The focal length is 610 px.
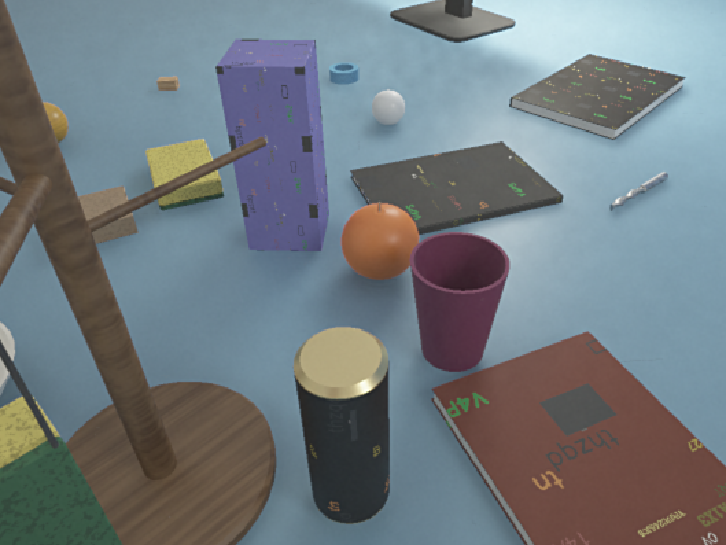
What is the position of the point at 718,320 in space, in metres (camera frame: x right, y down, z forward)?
(0.318, 0.043, 0.539)

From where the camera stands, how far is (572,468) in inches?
16.33

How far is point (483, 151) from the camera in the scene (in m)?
0.774

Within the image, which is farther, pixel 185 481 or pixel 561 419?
pixel 561 419

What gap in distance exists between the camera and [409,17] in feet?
3.998

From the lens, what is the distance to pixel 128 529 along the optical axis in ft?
1.293

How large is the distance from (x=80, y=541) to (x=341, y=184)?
52.9 cm

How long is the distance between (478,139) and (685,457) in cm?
51.2

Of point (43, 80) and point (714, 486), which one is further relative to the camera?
point (43, 80)

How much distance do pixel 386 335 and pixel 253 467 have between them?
0.168 metres

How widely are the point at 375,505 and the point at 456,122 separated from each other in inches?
23.76

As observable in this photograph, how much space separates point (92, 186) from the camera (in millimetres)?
756

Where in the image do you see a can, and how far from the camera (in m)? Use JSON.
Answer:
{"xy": [345, 422], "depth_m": 0.334}

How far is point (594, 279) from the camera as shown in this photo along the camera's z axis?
58.8 centimetres

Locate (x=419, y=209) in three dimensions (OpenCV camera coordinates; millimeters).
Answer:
(63, -70, 676)

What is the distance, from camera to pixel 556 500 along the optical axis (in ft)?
1.304

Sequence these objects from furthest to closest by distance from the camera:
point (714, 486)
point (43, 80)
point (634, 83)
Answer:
point (43, 80), point (634, 83), point (714, 486)

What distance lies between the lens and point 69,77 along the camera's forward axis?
103.7 centimetres
